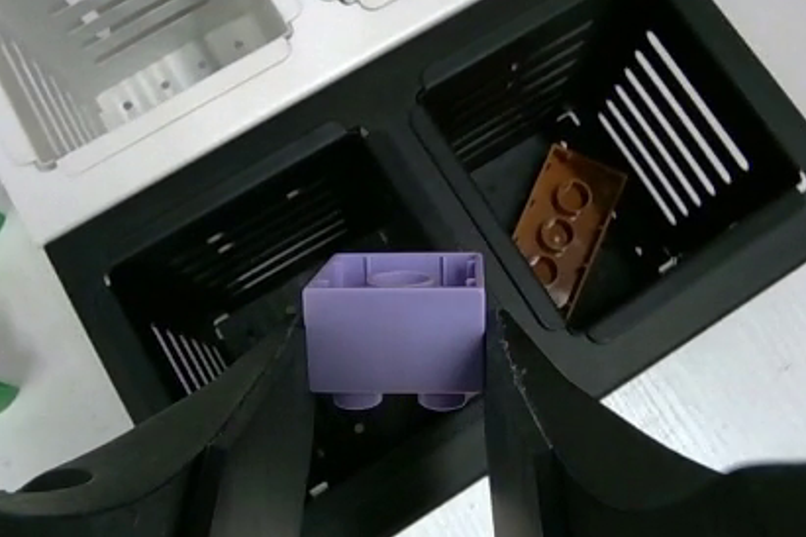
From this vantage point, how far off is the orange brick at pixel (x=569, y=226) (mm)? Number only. 292
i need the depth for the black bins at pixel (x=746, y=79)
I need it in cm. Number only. 20.8
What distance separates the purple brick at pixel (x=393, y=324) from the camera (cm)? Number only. 13.5
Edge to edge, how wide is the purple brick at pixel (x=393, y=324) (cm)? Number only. 3.1
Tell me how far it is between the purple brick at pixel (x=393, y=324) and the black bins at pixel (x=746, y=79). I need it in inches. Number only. 5.1
